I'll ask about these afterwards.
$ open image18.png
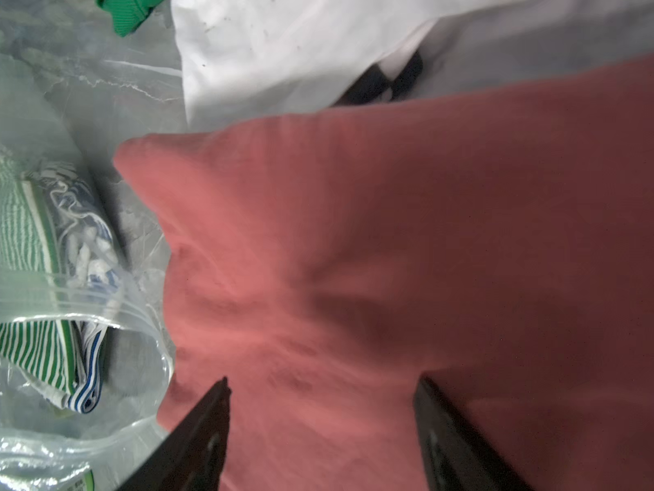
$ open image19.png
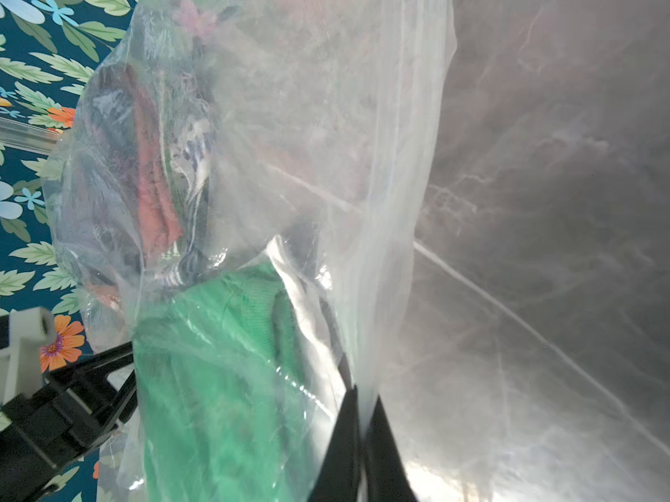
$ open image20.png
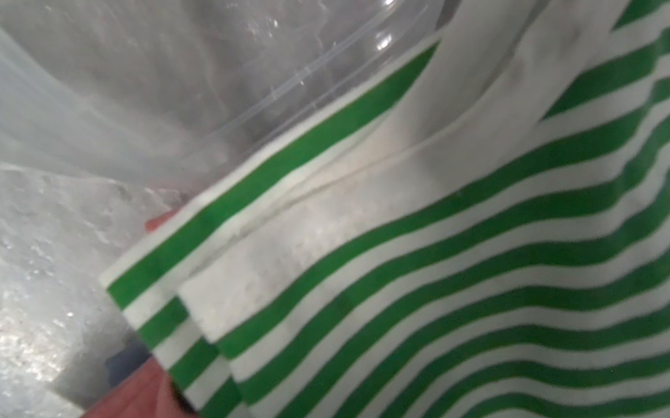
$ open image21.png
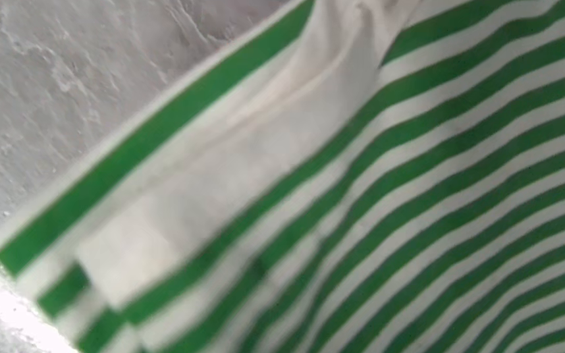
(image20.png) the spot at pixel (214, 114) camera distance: 12 cm
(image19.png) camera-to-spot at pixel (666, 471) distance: 8 cm
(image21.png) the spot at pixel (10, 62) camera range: 14 cm
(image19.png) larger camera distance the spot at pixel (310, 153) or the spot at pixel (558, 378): The spot at pixel (310, 153)
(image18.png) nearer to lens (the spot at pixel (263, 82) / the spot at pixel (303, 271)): The spot at pixel (303, 271)
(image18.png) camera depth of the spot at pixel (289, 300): 11 cm
